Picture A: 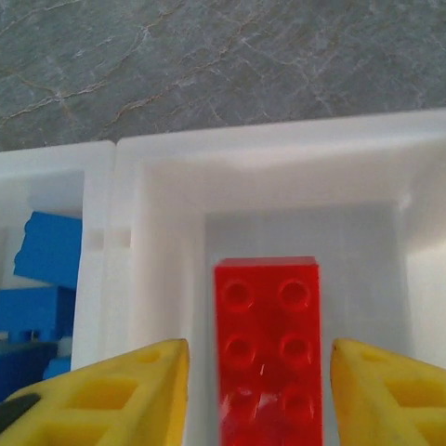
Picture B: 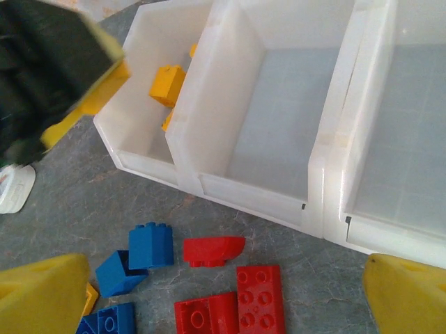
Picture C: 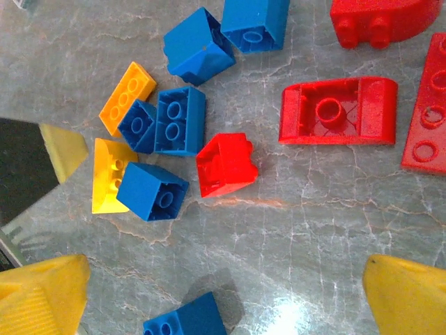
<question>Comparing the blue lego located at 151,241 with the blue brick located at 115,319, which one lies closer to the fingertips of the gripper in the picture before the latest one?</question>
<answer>The blue lego.</answer>
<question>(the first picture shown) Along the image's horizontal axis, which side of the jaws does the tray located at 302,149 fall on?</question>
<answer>Right.</answer>
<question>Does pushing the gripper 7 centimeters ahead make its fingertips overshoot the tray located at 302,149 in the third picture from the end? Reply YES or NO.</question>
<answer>YES.</answer>
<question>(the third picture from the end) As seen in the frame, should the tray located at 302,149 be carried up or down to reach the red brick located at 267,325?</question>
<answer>Down.</answer>
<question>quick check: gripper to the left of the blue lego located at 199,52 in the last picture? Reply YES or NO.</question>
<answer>NO.</answer>
